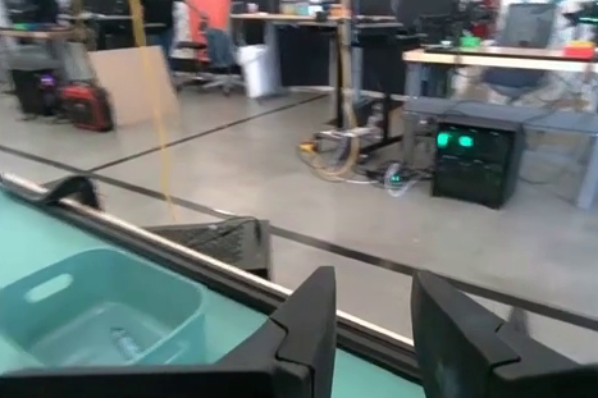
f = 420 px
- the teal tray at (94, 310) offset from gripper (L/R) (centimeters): 22.9 to the left
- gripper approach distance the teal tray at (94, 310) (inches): 8.7
